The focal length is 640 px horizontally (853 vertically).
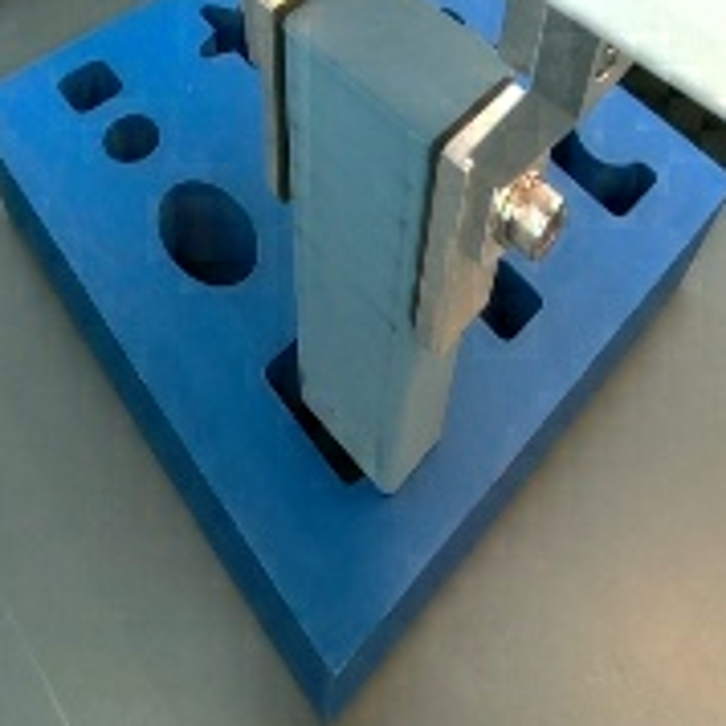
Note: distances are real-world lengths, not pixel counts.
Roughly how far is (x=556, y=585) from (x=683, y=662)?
0.05 meters

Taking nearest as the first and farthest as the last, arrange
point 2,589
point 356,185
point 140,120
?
point 356,185 < point 2,589 < point 140,120

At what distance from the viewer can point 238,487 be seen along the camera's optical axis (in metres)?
0.19

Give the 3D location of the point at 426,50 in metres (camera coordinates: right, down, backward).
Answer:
(0.012, -0.045, -0.124)

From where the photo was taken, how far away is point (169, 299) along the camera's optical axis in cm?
21.5

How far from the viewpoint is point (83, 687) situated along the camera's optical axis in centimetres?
20.3

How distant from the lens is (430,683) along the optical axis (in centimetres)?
21.5

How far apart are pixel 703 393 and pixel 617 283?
76 mm

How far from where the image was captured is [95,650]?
0.684 feet

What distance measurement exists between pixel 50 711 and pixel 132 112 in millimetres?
171

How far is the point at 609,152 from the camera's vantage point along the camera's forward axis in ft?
0.89

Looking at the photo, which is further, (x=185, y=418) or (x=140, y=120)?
(x=140, y=120)

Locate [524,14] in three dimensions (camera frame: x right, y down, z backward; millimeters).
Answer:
(25, -41, -101)

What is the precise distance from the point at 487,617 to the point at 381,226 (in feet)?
0.45

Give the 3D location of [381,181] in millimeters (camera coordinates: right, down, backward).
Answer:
(3, -27, -126)

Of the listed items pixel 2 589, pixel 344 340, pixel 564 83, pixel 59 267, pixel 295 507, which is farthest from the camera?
pixel 59 267

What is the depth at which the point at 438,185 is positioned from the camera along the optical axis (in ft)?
0.38

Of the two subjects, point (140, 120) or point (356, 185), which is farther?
point (140, 120)

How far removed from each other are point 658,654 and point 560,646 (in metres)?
0.04

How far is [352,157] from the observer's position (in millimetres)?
129

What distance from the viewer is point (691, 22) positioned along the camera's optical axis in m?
0.07

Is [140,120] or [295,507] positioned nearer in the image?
[295,507]

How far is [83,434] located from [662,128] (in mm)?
261
